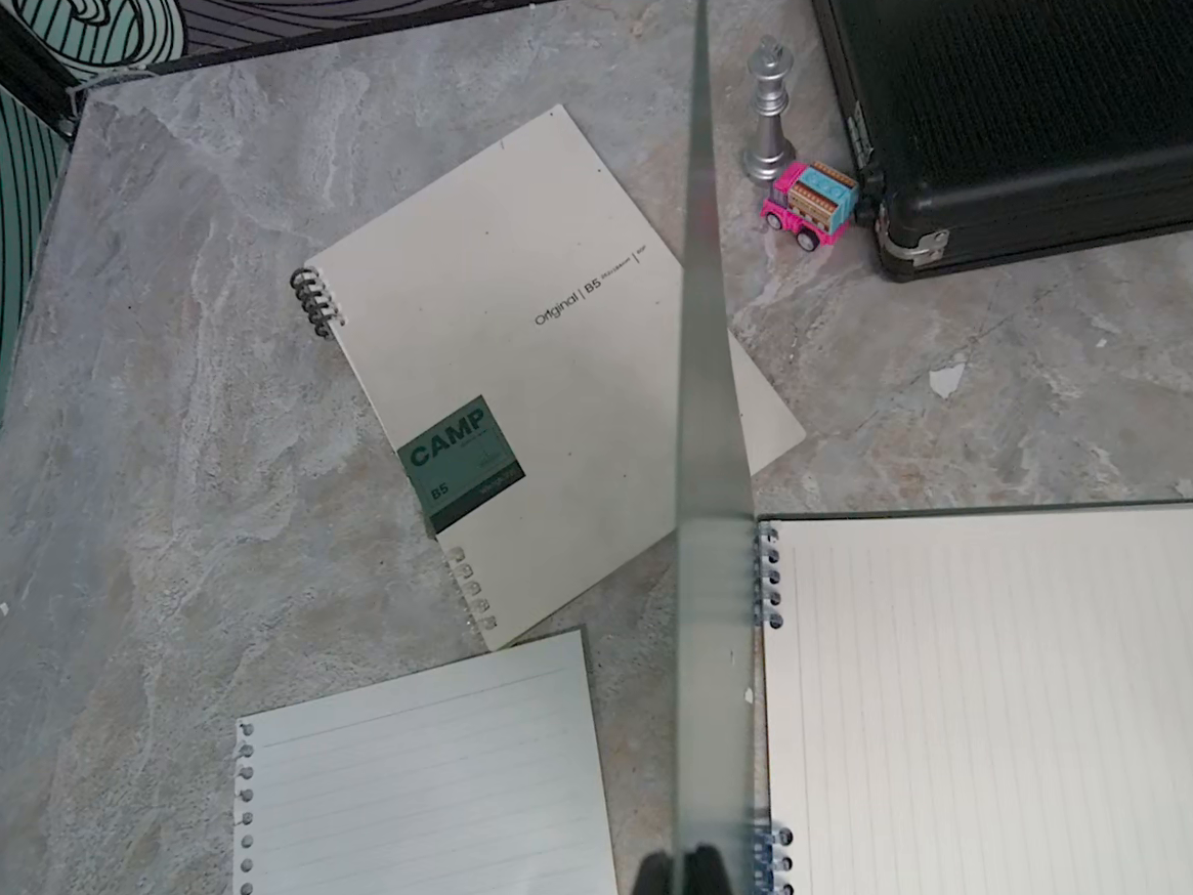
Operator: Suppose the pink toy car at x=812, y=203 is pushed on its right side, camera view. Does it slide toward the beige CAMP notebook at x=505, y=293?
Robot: yes
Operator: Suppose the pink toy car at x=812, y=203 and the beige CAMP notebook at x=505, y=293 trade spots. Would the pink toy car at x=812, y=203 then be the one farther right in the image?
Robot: no
